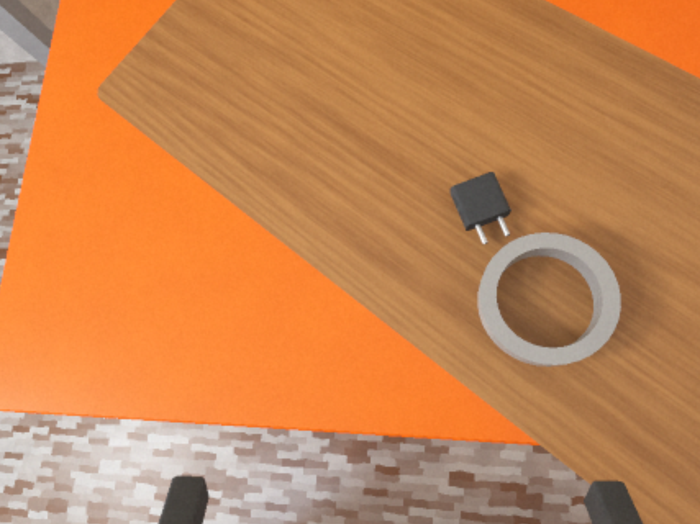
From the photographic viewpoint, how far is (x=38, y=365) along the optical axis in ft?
1.550

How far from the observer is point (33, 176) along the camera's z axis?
0.525 metres

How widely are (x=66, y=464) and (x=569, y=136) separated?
1385mm

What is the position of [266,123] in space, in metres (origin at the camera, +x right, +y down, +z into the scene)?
(-0.080, -0.132, 0.494)

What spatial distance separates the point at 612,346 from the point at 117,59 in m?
0.542

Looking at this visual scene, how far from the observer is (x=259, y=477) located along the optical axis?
3.990ft

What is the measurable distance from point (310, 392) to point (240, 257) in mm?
135

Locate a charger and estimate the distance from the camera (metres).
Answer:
(481,203), 0.423 metres

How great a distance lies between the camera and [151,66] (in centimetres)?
53.3

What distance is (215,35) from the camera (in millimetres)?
529

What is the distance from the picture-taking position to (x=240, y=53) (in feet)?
1.703

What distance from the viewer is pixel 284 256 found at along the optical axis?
459mm

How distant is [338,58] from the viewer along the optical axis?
49.9cm

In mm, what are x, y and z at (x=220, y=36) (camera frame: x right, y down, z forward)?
(-132, -229, 528)
